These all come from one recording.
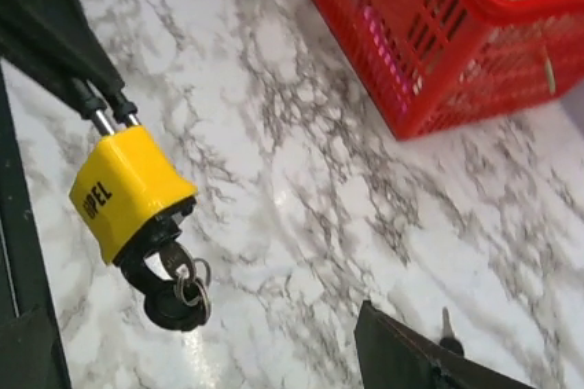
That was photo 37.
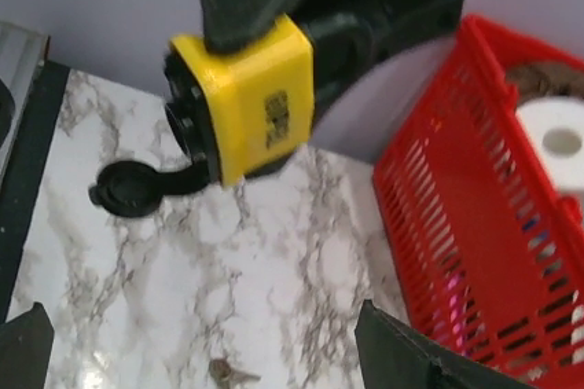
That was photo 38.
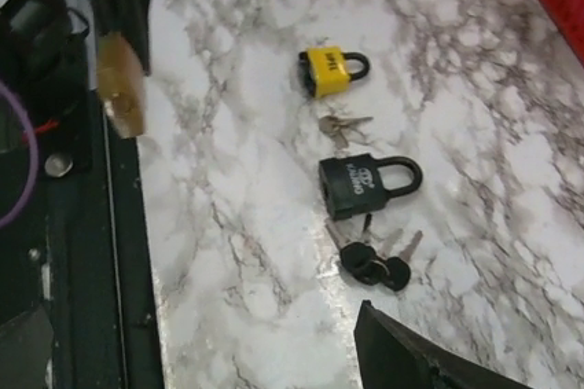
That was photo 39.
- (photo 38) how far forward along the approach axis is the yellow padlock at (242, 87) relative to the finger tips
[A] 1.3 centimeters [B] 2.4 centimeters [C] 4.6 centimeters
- [C] 4.6 centimeters
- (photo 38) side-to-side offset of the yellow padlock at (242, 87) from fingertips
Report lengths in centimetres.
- Right by 1.1 centimeters
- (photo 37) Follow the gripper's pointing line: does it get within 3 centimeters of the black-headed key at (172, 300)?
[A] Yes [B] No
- [B] No
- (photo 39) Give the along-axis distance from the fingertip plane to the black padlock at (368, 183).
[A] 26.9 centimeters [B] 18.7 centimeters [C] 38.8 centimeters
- [A] 26.9 centimeters
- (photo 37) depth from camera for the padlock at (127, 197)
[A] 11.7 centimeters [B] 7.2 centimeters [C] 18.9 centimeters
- [C] 18.9 centimeters
